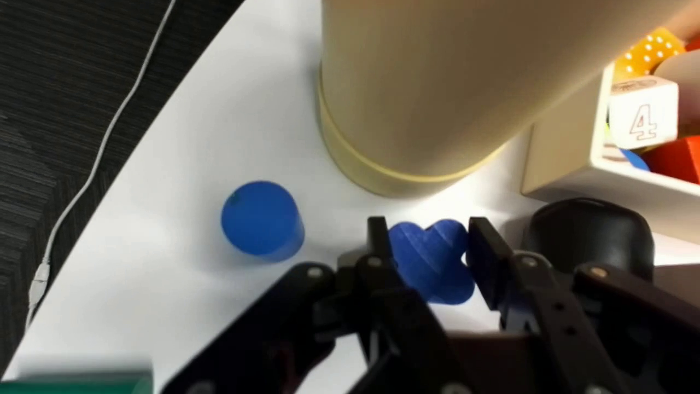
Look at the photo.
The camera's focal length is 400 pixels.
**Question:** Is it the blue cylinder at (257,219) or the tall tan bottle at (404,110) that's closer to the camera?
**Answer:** tall tan bottle

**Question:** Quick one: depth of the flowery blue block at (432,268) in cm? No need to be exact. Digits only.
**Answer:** 17

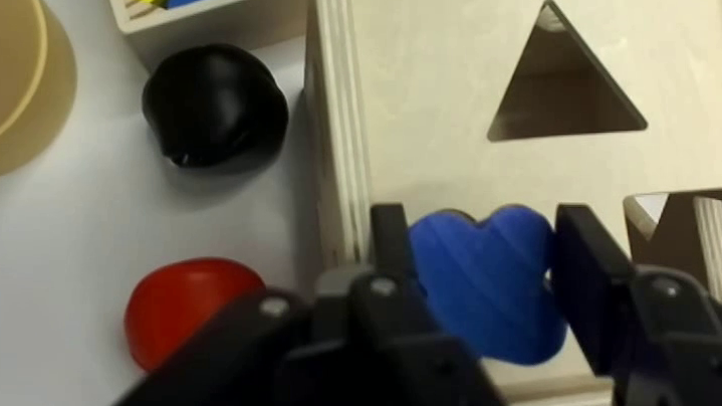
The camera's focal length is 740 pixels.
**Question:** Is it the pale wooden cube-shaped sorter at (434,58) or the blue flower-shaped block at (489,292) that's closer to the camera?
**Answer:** blue flower-shaped block

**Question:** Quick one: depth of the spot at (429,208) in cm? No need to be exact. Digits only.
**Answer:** 20

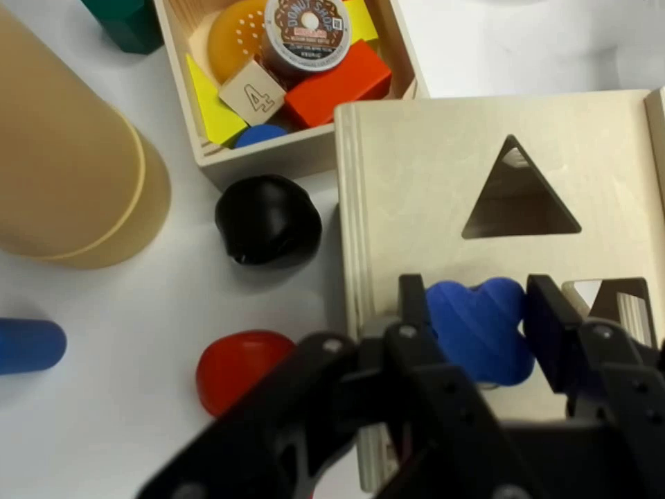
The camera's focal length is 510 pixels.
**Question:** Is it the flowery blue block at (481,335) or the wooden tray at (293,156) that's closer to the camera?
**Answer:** flowery blue block

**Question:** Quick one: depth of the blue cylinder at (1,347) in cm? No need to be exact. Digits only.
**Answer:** 26

